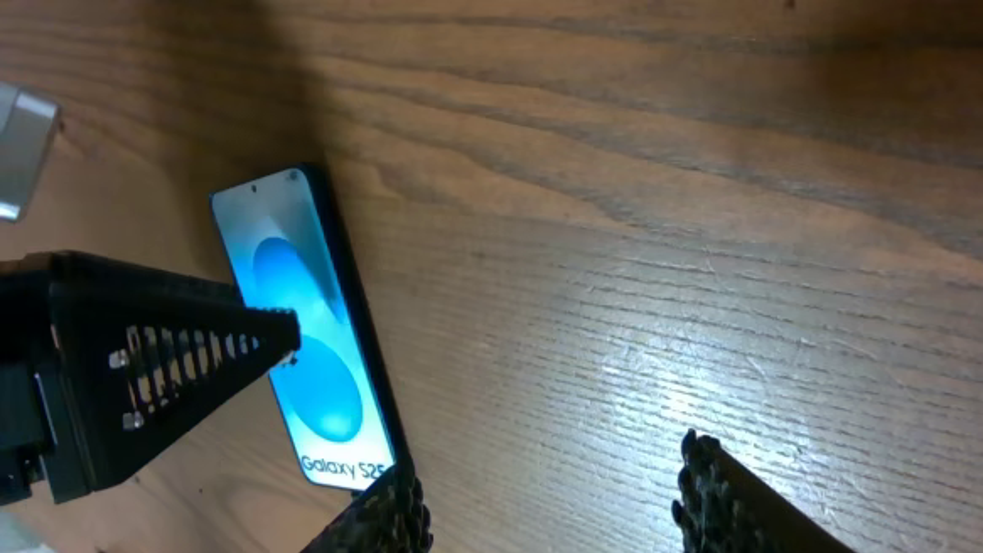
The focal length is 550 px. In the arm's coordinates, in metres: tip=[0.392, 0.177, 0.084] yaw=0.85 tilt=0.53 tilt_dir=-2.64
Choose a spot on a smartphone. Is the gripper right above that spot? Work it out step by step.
Smartphone: pixel (275, 213)
Going straight down, the gripper lands at: (679, 343)
Error right in the image ≈ -0.177 m
Error up in the image ≈ 0.033 m
Image right, in the arm's axes = (cos(yaw), sin(yaw)) = (cos(0.85), sin(0.85)) = (0.660, 0.751)
Image up, in the arm's axes = (-sin(yaw), cos(yaw)) = (-0.751, 0.660)
Move = error right × image right + error up × image up = -0.177 × (0.660, 0.751) + 0.033 × (-0.751, 0.660) = (-0.142, -0.111) m
Goal = tip + move = (0.392, 0.177) + (-0.142, -0.111) = (0.250, 0.066) m
Distance to move = √((-0.142)² + (-0.111)²) = 0.180 m
Lined up (within 0.02 m)? 0.180 ≥ 0.02, so no
